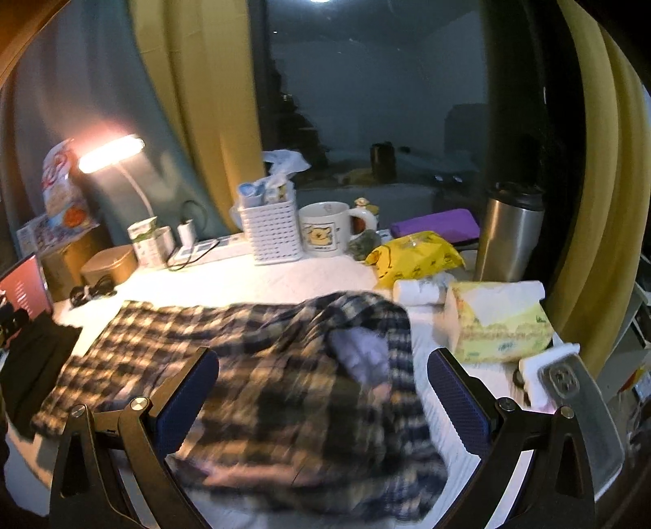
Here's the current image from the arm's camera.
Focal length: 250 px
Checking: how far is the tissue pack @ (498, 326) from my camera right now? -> approx. 19.8 cm
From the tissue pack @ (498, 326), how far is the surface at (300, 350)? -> approx. 19.2 cm
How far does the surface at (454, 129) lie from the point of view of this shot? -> approx. 61.3 cm
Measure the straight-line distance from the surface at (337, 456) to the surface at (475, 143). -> approx. 91.8 cm
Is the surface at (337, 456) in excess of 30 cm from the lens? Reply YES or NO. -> NO
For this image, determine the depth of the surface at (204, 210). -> approx. 48.7 cm
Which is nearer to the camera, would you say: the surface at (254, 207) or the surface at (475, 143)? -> the surface at (254, 207)
